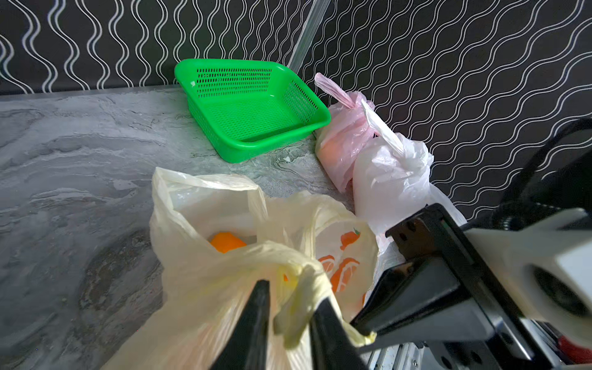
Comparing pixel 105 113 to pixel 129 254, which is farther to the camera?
pixel 105 113

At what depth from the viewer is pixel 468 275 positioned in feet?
0.432

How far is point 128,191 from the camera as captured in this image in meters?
0.353

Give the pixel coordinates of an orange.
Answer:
(225, 241)

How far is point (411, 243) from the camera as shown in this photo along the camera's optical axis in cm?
16.0

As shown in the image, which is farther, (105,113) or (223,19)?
(223,19)

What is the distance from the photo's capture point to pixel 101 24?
0.399 meters

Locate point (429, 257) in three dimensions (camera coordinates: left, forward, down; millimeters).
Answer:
(-93, 139, 52)

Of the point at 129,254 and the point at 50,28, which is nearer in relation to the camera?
the point at 129,254

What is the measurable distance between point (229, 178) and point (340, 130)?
45.3cm

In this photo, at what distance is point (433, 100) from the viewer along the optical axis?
0.602 m

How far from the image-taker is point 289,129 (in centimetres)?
65.0

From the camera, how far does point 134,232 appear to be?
0.324 m

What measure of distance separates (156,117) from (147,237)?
266 millimetres

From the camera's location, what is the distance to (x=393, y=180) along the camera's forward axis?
44.7cm

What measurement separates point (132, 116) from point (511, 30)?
0.856 m

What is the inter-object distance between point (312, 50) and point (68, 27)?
0.690 m

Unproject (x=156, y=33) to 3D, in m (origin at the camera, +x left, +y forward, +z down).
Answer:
(0.309, 0.472, -0.303)
